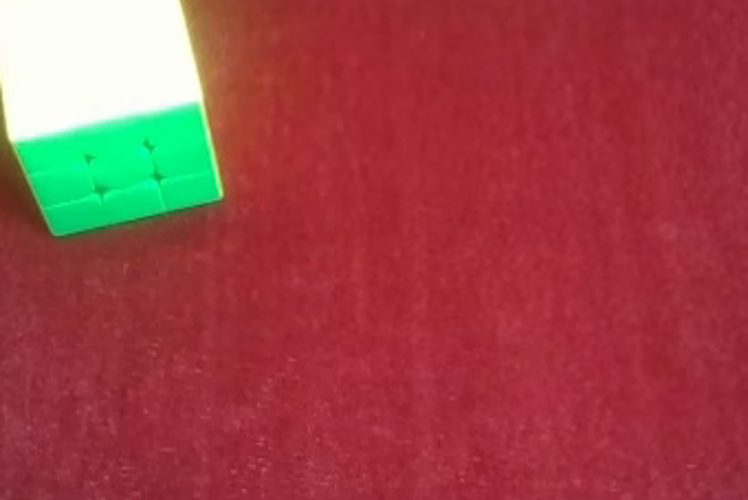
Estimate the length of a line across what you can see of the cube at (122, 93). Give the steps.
True size ≈ 5.4 cm
Edge pixels: (4, 119), (196, 78)
Size in the image = √((196 - 4)² + (119 - 78)²) = 196 px
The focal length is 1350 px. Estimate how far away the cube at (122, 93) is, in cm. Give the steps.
Depth = focal length × true size / size in the image = 1350 × 5.4 / 196 = 37.2 cm
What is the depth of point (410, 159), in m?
0.434
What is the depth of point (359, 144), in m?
0.438
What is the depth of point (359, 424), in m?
0.386
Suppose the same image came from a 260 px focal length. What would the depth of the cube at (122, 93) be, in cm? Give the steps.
Depth = focal length × true size / size in the image = 260 × 5.4 / 196 = 7.2 cm
